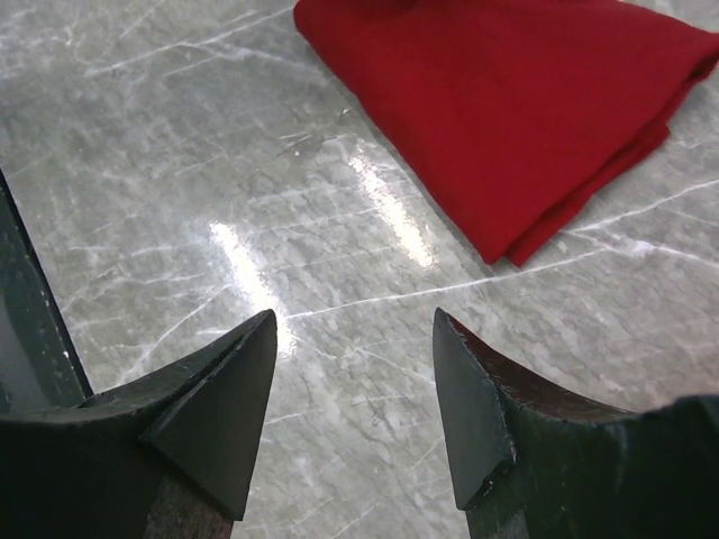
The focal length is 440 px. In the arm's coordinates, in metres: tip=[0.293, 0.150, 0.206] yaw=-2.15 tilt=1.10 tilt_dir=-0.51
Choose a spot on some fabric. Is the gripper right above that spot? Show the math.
Fabric: at (518, 103)
Going straight down, the gripper lands at: (401, 346)
Offset right in the picture: about 0.094 m
Offset up in the picture: about 0.178 m
Picture right, in the arm's axes = (cos(yaw), sin(yaw)) = (cos(-2.15), sin(-2.15)) = (-0.547, -0.837)
Picture up, in the arm's axes = (-sin(yaw), cos(yaw)) = (0.837, -0.547)
Move = offset right * picture right + offset up * picture up = 0.094 * (-0.547, -0.837) + 0.178 * (0.837, -0.547) = (0.098, -0.176) m
Target = tip + move = (0.293, 0.150) + (0.098, -0.176) = (0.391, -0.026) m
Length of the move = sqrt(0.098^2 + (-0.176)^2) = 0.201 m
Lined up (within 0.02 m)? 0.201 >= 0.02, so no
